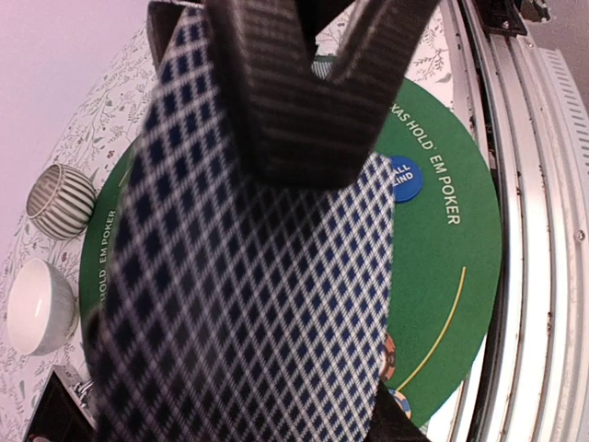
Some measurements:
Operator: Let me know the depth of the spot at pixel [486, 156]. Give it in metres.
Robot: 0.269 metres.
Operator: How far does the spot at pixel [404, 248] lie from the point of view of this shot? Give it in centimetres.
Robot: 24.6 centimetres.
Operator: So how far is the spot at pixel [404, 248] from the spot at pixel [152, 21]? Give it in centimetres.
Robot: 23.2 centimetres.
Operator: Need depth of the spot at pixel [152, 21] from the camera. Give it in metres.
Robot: 0.087 metres.
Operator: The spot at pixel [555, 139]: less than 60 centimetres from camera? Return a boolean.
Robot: True
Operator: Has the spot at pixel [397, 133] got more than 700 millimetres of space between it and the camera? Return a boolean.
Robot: False
